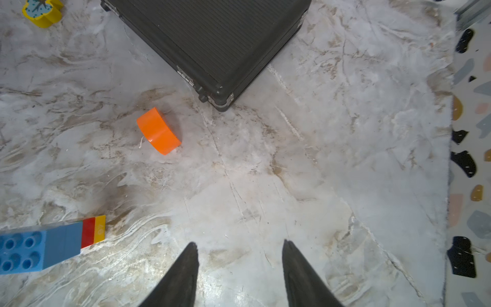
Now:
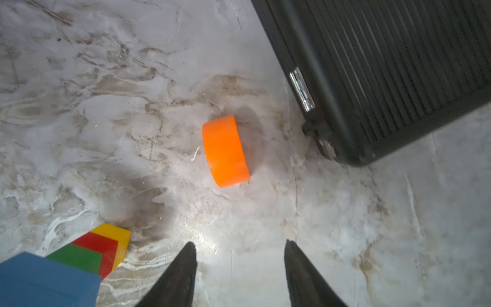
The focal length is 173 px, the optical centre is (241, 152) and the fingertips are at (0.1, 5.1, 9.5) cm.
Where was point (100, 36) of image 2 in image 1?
[62, 95]
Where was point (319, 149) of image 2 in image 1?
[216, 109]
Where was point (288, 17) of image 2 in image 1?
[160, 44]
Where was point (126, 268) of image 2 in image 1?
[107, 246]
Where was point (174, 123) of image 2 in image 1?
[121, 129]
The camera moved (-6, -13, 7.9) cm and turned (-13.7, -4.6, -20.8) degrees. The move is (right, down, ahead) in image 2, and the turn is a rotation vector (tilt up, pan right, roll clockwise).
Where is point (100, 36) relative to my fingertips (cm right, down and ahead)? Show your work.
Same point in image 1: (62, 95)
Lens distortion: small
Corrected for the turn = (62, 95) rotated by (13.7, 4.6, 20.8) degrees = (104, -14)
Shift in y = -14 − 36 = -50 px
Pixels from centre = -14 − 152 = -166 px
Depth = (focal length × move down − pixels from centre × move ahead) ÷ shift = (173 × (-13) − (-166) × 7.9) ÷ (-50) = (-2249 − (-1311.4)) ÷ (-50) = -937.6 ÷ (-50) = 18.8 cm
Right of the camera ≈ -15.4 cm
Down from the camera ≈ -11.8 cm
Offset = (right, down, depth) − fingertips = (-15.4, -11.8, 18.8) − (0.1, 5.1, 9.5) = (-15.5, -16.9, 9.3) cm
Between the fingers? no
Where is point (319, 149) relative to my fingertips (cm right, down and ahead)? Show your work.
Same point in image 1: (216, 109)
Lens distortion: small
Corrected for the turn = (216, 109) rotated by (13.7, 4.6, 20.8) degrees = (254, 58)
Shift in y = 58 − 149 = -91 px
Pixels from centre = 58 − 152 = -94 px
Depth = (focal length × move down − pixels from centre × move ahead) ÷ shift = (173 × (-13) − (-94) × 7.9) ÷ (-91) = (-2249 − (-742.6)) ÷ (-91) = -1506.4 ÷ (-91) = 16.6 cm
Right of the camera = (x − centre x) × depth ÷ focal length = (319 − 241) × 16.6 ÷ 173 = 7.5 cm
Down from the camera = (y − centre y) × depth ÷ focal length = (149 − 152) × 16.6 ÷ 173 = -0.3 cm
Offset = (right, down, depth) − fingertips = (7.5, -0.3, 16.6) − (0.1, 5.1, 9.5) = (7.4, -5.4, 7.1) cm
Between the fingers? no
